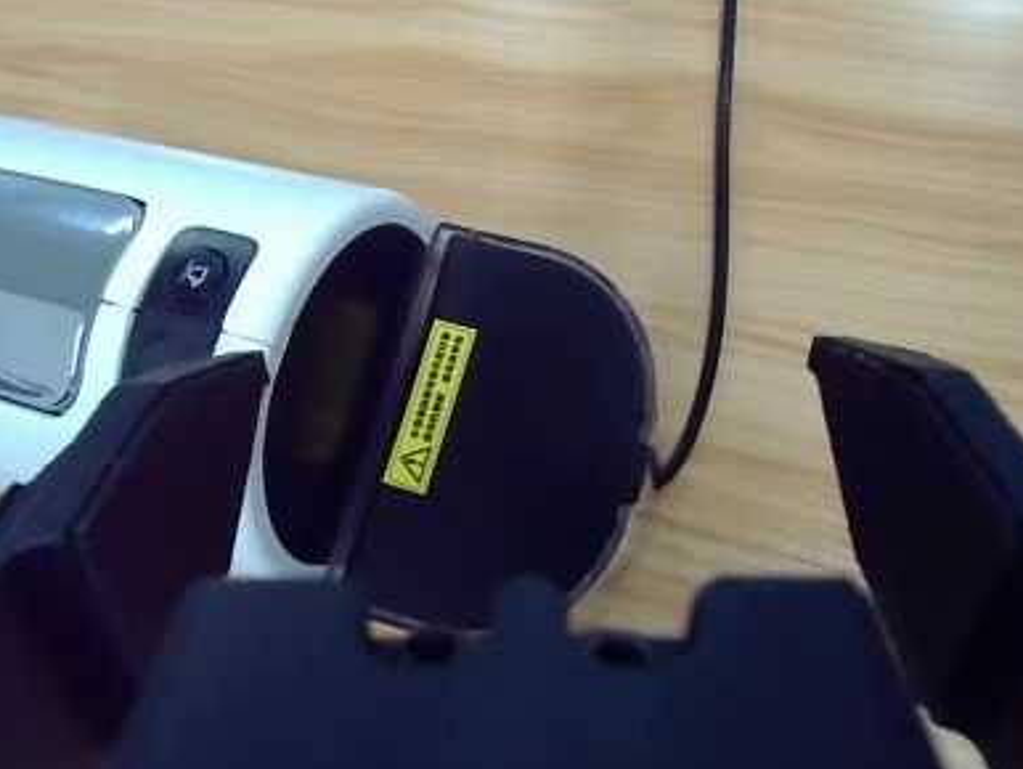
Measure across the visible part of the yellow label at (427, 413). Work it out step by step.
Real size ≈ 4.5 cm
Endpoints: (403, 489), (456, 326)
Size in pixels = √((456 - 403)² + (489 - 326)²) = 171 px
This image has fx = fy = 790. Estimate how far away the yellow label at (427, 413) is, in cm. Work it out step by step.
Distance = focal length · real size / size in pixels = 790 · 4.5 / 171 = 20.8 cm
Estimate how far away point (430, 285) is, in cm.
21.1
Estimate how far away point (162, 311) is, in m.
0.160
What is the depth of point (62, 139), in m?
0.197
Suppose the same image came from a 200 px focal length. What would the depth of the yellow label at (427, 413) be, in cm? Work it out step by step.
Distance = focal length · real size / size in pixels = 200 · 4.5 / 171 = 5.3 cm
